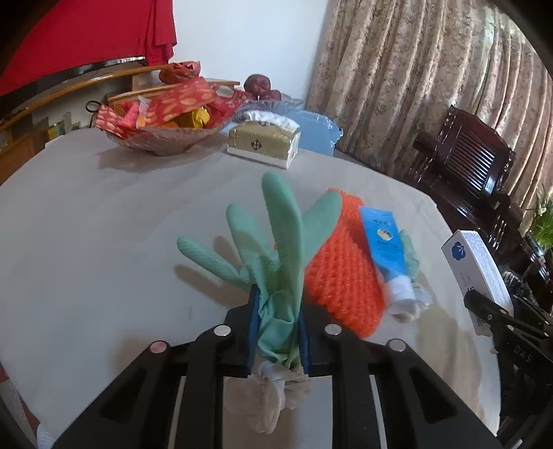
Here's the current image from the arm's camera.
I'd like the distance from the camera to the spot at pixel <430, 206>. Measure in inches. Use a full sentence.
The z-distance from the camera to the spot at pixel <430, 206> is 15.6 inches.
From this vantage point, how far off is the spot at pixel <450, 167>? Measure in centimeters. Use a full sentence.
The distance between the lens and the spot at pixel <450, 167> is 116.9 centimeters.
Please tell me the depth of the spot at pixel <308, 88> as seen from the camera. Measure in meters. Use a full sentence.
The distance from the camera to the spot at pixel <308, 88> is 2.075 meters.
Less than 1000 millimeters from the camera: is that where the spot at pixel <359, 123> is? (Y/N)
N.
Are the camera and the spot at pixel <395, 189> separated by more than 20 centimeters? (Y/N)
Y.
